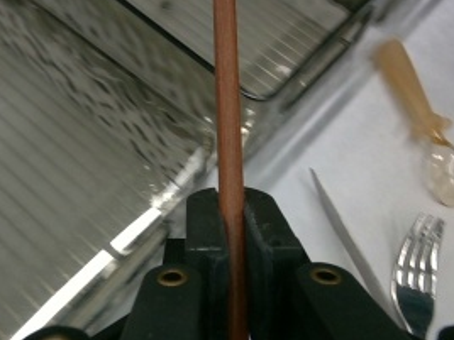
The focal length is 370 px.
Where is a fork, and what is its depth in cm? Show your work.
Position in the image: (417, 263)
Edge pixels: (394, 272), (436, 278)
Size in pixels = √((436 − 394)² + (278 − 272)²) = 42 px
Actual size ≈ 2.5 cm
Distance = focal length × actual size ÷ size in pixels = 370 × 2.5 ÷ 42 = 22.0 cm
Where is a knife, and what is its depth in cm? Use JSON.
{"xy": [353, 247], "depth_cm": 21.4}
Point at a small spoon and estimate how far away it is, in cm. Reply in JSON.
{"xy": [451, 176], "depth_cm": 24.0}
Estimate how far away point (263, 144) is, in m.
0.238
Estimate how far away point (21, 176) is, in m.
0.216
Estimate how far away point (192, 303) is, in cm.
6.4
